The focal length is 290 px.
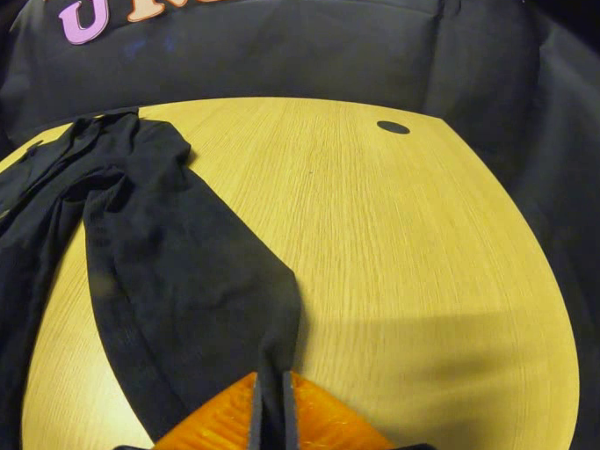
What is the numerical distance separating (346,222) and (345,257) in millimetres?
44

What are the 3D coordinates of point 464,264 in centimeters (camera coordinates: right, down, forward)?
(14.2, 2.9, 22.0)

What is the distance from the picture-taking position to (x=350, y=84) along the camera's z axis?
62.8cm

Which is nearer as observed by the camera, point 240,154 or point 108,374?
point 108,374

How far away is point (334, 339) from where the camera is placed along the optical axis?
0.16m

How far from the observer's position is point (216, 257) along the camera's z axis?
0.664 feet

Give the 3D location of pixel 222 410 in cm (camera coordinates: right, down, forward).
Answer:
(-3.0, 8.2, 9.0)

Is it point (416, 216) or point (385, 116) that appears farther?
point (385, 116)

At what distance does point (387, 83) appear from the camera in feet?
1.97

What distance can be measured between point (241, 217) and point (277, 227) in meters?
0.03

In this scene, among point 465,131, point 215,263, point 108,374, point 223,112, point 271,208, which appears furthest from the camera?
point 465,131

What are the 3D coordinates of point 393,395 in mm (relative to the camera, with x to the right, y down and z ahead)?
(59, 107, 134)

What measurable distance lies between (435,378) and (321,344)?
3.12 inches

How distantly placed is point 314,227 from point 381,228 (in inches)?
2.31

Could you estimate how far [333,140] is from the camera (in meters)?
0.39

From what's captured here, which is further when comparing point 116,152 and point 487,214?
point 116,152

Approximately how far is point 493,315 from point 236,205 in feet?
0.80

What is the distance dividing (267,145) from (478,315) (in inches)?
12.80

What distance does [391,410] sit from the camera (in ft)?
0.42

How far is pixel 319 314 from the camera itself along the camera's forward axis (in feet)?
0.58

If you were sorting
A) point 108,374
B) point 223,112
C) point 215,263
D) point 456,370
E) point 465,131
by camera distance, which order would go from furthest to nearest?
point 465,131 > point 223,112 > point 215,263 > point 456,370 > point 108,374

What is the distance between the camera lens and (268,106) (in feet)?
1.74

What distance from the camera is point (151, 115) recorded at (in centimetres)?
54.6
